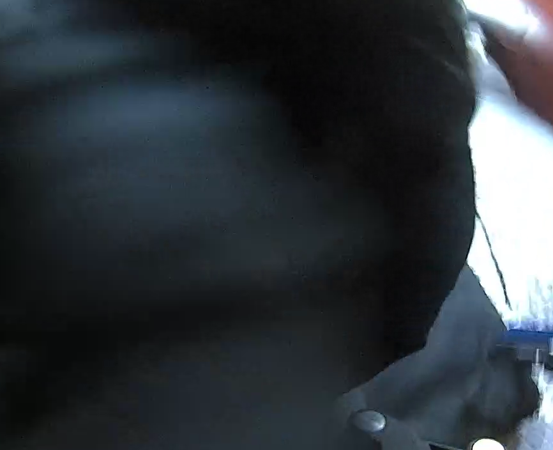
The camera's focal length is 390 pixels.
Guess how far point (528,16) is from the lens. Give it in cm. 112.4 cm
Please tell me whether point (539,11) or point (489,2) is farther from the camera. Point (489,2)
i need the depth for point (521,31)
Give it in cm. 115.2 cm
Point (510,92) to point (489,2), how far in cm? 48.6 cm
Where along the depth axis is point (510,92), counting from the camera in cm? 111.4 cm
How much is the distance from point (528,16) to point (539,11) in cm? 5.3 cm
